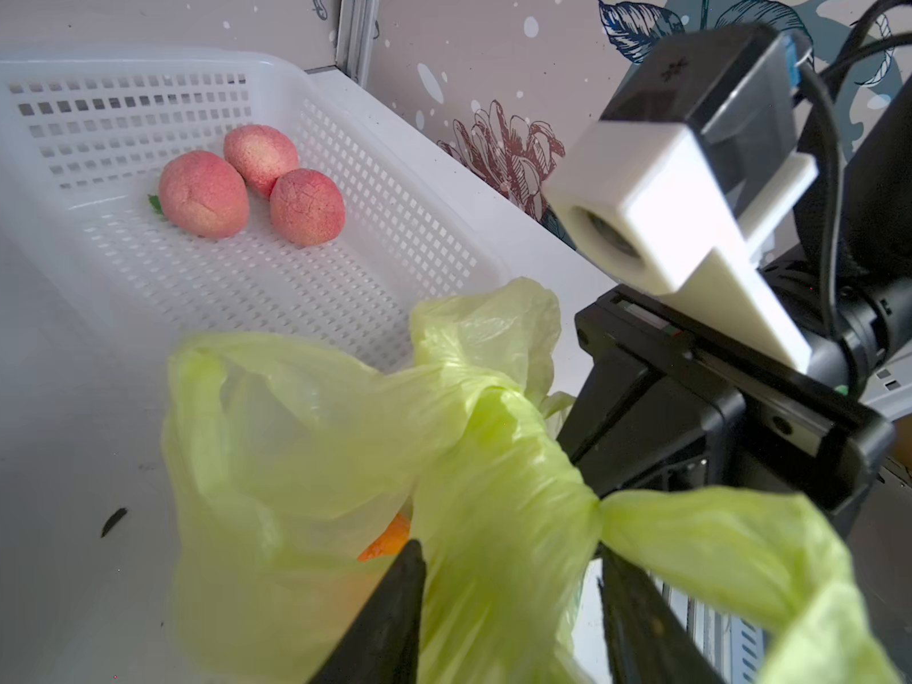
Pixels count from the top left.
Question: Is the gripper more to the left than the white basket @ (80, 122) is?
A) Yes
B) No
Answer: B

Question: Is the target, the red fruit @ (308, 203), left or right of where the fingers are?
A) right
B) left
Answer: B

Question: How distant is the peach @ (201, 188) from the gripper fingertips?
A) 267 mm
B) 377 mm
C) 532 mm
Answer: B

